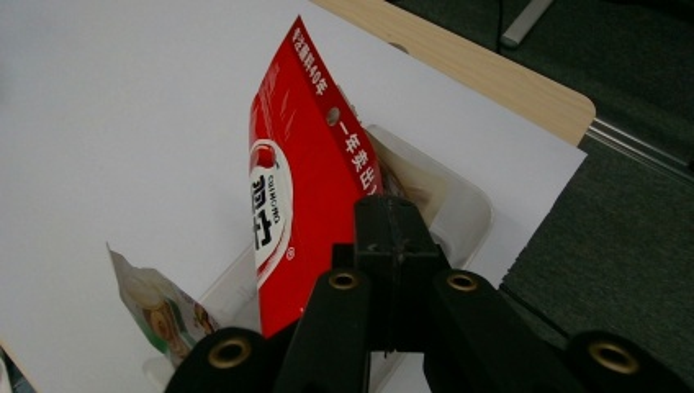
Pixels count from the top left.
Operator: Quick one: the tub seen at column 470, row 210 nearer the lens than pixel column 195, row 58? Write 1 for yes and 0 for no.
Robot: 1
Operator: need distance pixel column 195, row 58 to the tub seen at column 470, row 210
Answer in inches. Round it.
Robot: approximately 15 in
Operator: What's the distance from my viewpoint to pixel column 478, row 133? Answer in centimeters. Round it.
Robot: approximately 39 cm
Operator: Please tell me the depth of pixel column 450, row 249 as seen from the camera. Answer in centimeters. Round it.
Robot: approximately 33 cm
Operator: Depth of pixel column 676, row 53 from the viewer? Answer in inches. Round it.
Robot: approximately 53 in
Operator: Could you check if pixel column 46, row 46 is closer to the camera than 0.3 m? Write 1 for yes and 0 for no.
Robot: 0
